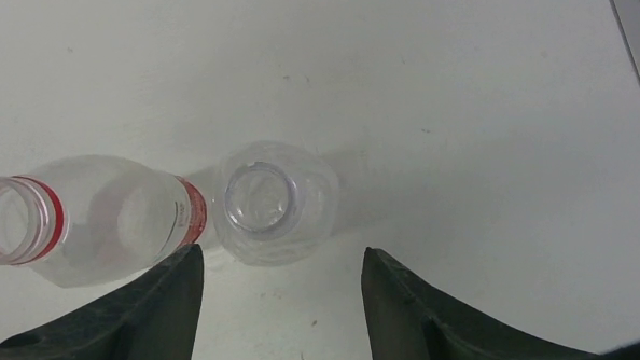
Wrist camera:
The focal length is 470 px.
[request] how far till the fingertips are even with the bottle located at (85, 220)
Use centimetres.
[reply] 2.5 cm
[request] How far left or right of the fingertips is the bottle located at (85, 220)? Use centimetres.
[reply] 7.5 cm left
